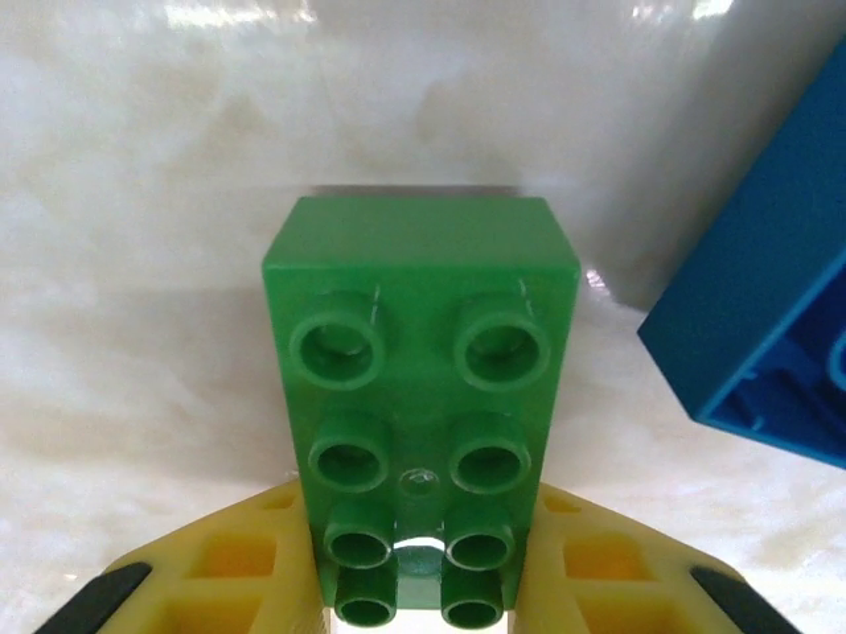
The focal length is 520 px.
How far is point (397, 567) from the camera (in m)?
0.081
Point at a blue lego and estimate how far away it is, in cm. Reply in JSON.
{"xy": [759, 352], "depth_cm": 5.5}
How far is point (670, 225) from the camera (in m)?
0.071
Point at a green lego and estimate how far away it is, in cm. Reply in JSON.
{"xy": [419, 396], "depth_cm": 6.2}
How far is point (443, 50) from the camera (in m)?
0.061
